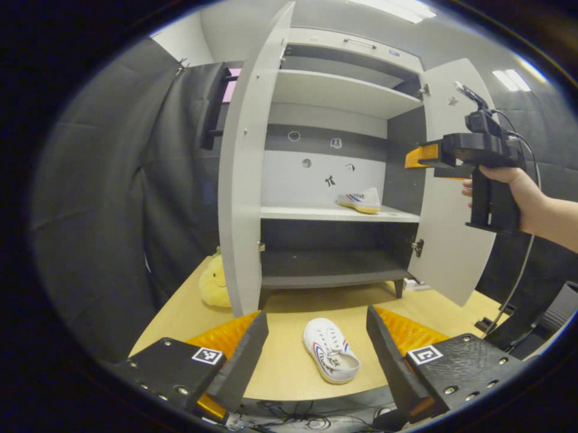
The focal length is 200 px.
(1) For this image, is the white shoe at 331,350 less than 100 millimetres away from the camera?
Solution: no
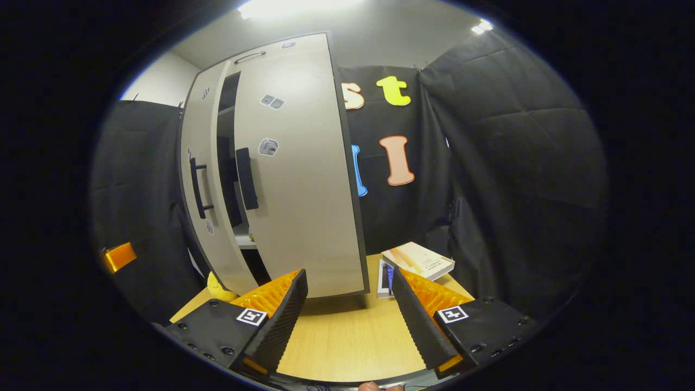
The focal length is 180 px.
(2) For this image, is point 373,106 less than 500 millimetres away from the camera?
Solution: no
